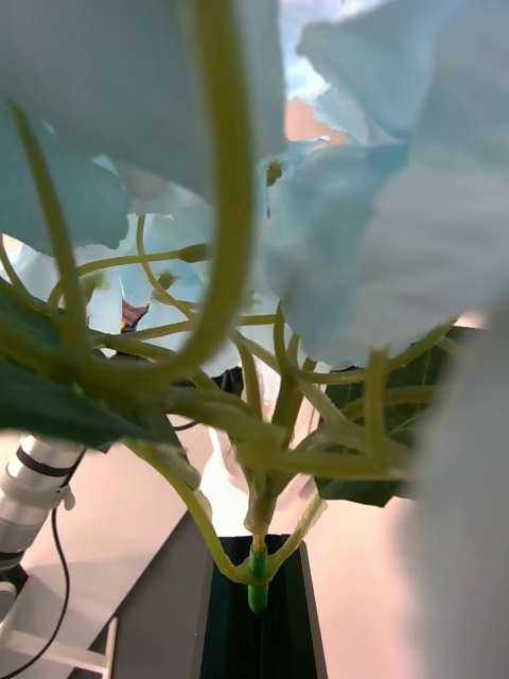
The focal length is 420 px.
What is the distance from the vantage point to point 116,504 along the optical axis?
2619 mm

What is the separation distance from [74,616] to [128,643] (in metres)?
0.523

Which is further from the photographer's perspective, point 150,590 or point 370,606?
point 150,590

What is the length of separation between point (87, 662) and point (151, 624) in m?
0.497

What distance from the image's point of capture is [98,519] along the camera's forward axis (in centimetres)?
261.3

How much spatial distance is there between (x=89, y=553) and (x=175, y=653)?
930 millimetres

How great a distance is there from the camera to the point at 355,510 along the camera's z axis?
524 mm

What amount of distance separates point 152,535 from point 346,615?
103.27 inches

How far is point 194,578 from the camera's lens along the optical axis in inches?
89.22

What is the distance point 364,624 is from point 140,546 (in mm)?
2706

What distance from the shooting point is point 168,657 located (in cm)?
206.6

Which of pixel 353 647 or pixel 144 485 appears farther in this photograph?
pixel 144 485

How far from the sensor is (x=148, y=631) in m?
2.365

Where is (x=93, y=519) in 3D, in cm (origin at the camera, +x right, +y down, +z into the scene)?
(-97.6, 112.3, 260.5)

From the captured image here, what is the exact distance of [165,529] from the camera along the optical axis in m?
2.787

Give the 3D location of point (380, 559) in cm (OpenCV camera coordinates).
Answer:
(14.4, 24.1, 45.5)

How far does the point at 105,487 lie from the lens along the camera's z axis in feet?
8.409

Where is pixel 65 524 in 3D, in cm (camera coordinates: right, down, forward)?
(-113.6, 113.6, 255.5)

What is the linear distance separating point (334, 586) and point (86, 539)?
2.609m

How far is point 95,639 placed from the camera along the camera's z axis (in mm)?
2859

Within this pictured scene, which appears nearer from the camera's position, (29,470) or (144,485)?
(29,470)
